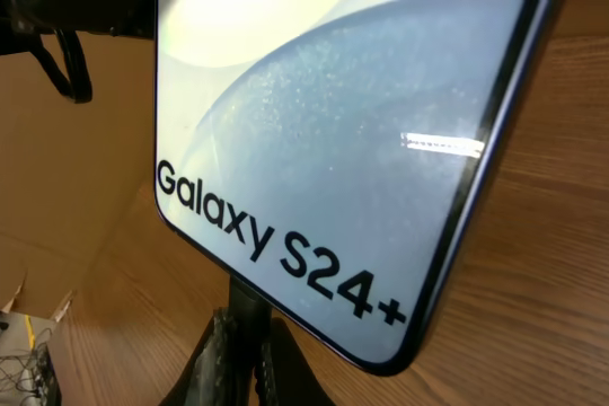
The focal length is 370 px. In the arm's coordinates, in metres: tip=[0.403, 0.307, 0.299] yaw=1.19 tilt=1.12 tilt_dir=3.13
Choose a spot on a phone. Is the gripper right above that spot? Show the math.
Phone: at (336, 100)
Where the gripper would land: (479, 402)
Error right in the picture ≈ 0.046 m, ignoring height (the point only appears left of the landing spot because of the viewpoint)
Error up in the picture ≈ 0.020 m
Picture right, in the arm's axes = (cos(yaw), sin(yaw)) = (cos(1.19), sin(1.19)) = (0.372, 0.928)
Picture up, in the arm's axes = (-sin(yaw), cos(yaw)) = (-0.928, 0.372)
Move = error right * picture right + error up * picture up = 0.046 * (0.372, 0.928) + 0.020 * (-0.928, 0.372) = (-0.001, 0.050) m
New position = tip + move = (0.403, 0.307) + (-0.001, 0.050) = (0.402, 0.357) m
Length of the move = sqrt((-0.001)^2 + 0.050^2) = 0.050 m
Lined up (within 0.02 m)? 0.050 >= 0.02, so no
